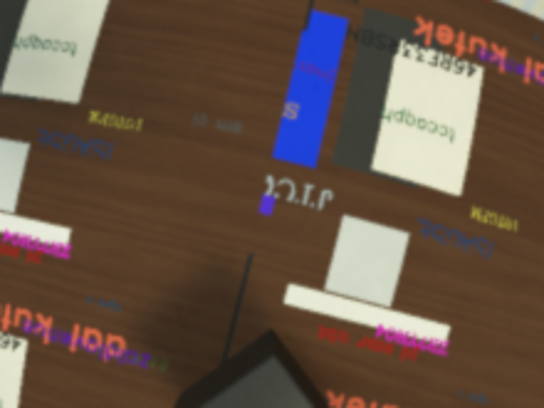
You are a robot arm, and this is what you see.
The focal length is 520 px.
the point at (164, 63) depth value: 239 mm
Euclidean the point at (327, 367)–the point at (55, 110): 181 mm
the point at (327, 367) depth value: 232 mm
